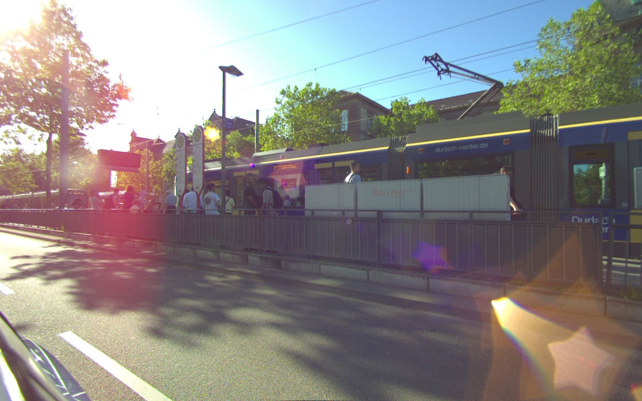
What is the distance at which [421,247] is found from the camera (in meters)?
5.08

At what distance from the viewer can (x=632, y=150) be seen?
26.3 ft

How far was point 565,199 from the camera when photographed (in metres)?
8.50

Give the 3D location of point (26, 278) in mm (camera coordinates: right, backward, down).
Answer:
(-5974, -6883, 1594)

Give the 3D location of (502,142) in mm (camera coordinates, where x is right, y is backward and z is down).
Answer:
(4308, -7691, -1277)

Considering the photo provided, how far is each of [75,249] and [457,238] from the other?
12270 millimetres

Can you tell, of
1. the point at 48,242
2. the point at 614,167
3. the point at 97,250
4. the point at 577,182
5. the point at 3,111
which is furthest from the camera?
the point at 3,111

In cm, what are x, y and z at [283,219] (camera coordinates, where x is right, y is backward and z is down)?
(-67, -683, 41)

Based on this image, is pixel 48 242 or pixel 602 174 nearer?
pixel 602 174

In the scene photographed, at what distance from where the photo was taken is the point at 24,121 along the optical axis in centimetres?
1842

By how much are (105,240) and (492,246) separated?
12286mm

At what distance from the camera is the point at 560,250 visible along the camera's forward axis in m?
4.06

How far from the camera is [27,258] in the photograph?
9.68m

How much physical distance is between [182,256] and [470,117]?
26.9ft

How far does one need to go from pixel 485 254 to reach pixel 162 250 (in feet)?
27.2

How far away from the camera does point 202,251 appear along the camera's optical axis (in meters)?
8.20

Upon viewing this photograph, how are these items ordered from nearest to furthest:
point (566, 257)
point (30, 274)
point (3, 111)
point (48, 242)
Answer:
1. point (566, 257)
2. point (30, 274)
3. point (48, 242)
4. point (3, 111)

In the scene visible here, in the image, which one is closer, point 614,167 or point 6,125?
point 614,167

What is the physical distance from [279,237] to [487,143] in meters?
5.32

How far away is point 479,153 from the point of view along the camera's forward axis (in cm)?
793

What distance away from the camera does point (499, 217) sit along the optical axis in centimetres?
453

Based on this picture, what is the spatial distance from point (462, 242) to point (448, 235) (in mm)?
214

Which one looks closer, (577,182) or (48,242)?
(577,182)
